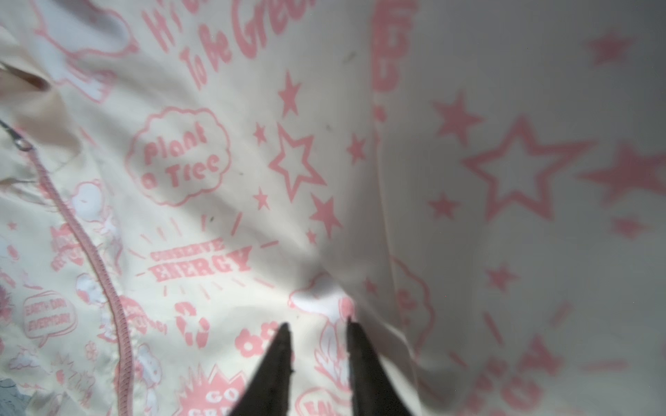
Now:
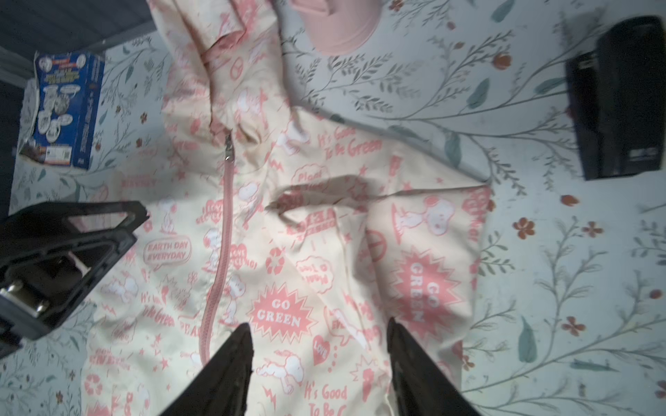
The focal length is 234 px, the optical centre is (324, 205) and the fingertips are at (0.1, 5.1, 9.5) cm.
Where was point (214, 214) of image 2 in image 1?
[70, 251]
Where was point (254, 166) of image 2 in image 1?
[65, 149]
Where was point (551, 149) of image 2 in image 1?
out of view
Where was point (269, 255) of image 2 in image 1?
[178, 313]
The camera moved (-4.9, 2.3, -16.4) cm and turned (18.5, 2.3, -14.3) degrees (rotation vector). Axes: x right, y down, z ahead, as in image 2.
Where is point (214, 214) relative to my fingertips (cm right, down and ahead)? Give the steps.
Match in image 1: (70, 251)
Lens distortion: small
Corrected for the turn = (70, 251) rotated by (-18.5, -2.3, 14.3) degrees = (13, 263)
Parallax in x = 13 - 214 = -201 px
Pixels from centre = 13 - 324 = -311 px
Depth = (focal length · move right - pixels from centre · move ahead) / parallax = (234 · (-4.9) - (-311) · (-16.4)) / (-201) = (-1146.6 - 5100.4) / (-201) = -6247 / (-201) = 31.1 cm
Right of the camera = (x - centre x) · depth / focal length = (214 - 324) · 31.1 / 234 = -14.6 cm
Down from the camera = (y - centre y) · depth / focal length = (214 - 205) · 31.1 / 234 = 1.2 cm
From the fingertips = (right, down, depth) - fingertips = (-14.6, 1.2, 31.1) - (0.1, 5.1, 9.5) = (-14.7, -3.9, 21.6) cm
Between the fingers? no
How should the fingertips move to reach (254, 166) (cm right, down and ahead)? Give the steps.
Match in image 1: (65, 149)
Lens distortion: small
Corrected for the turn = (65, 149) rotated by (-18.5, -2.3, 14.3) degrees = (74, 162)
Parallax in x = 74 - 254 = -180 px
Pixels from centre = 74 - 324 = -250 px
Depth = (focal length · move right - pixels from centre · move ahead) / parallax = (234 · (-4.9) - (-250) · (-16.4)) / (-180) = (-1146.6 - 4100) / (-180) = -5246.6 / (-180) = 29.1 cm
Right of the camera ≈ -8.8 cm
Down from the camera ≈ -4.5 cm
From the fingertips = (right, down, depth) - fingertips = (-8.8, -4.5, 29.1) - (0.1, 5.1, 9.5) = (-8.9, -9.6, 19.6) cm
Between the fingers? no
